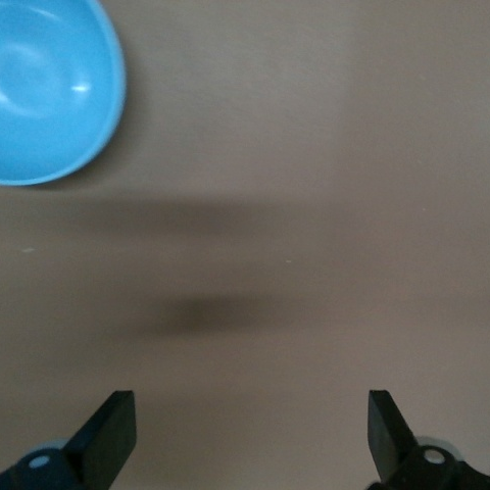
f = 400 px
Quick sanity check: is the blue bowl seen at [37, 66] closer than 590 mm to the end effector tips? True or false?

true

